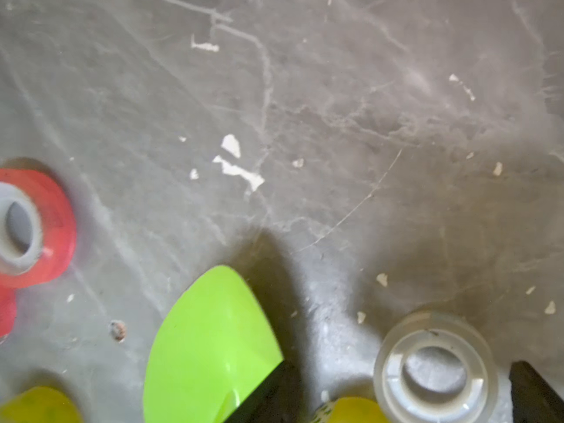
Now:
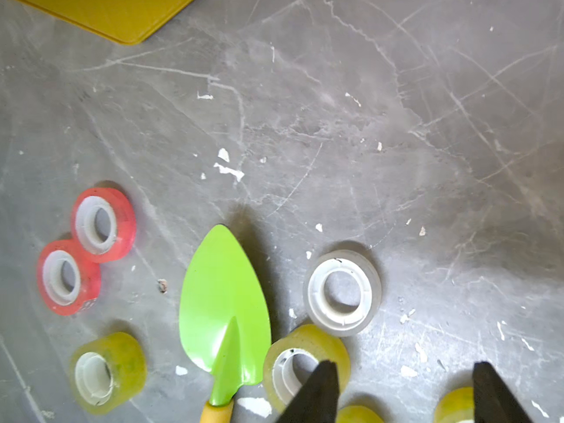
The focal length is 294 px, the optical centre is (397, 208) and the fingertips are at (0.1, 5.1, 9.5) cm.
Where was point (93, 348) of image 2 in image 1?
out of view
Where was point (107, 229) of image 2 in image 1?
[28, 235]
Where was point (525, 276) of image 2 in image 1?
out of view
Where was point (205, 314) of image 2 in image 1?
[186, 389]
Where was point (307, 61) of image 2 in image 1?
[390, 12]
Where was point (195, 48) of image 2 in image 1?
out of view
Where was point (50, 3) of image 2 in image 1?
out of view
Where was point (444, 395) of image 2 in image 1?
out of view
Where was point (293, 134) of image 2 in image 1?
[353, 128]
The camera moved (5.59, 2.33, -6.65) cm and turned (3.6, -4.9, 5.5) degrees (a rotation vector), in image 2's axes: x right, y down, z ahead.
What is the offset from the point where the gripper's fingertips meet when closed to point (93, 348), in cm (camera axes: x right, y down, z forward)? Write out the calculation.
Same point in image 1: out of view, so can't triangulate
Depth by eye ~ 20.9 cm
Right of the camera ~ -21.7 cm
Down from the camera ~ 9.2 cm
From the fingertips = (right, down, depth) - fingertips = (-21.7, 9.2, 20.9) - (0.1, 5.1, 9.5) = (-21.8, 4.1, 11.4) cm
Between the fingers? no
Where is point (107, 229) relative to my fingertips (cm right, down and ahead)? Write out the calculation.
Same point in image 1: (28, 235)
Lens distortion: small
Corrected for the turn = (28, 235) rotated by (-3.6, 4.9, -5.5) degrees = (88, 282)
Parallax in y = 282 - 229 = 53 px
Pixels from centre = 282 - 208 = 74 px
Depth = (focal length * move down - pixels from centre * move ahead) / parallax = (294 * 2.33 - 74 * (-6.65)) / 53 = (685.02 - (-492.1)) / 53 = 1177.12 / 53 = 22.2 cm
Right of the camera = (x - centre x) * depth / focal length = (107 - 397) * 22.2 / 294 = -21.9 cm
Down from the camera = (y - centre y) * depth / focal length = (229 - 208) * 22.2 / 294 = 1.6 cm
From the fingertips = (right, down, depth) - fingertips = (-21.9, 1.6, 22.2) - (0.1, 5.1, 9.5) = (-22.0, -3.5, 12.7) cm
Between the fingers? no
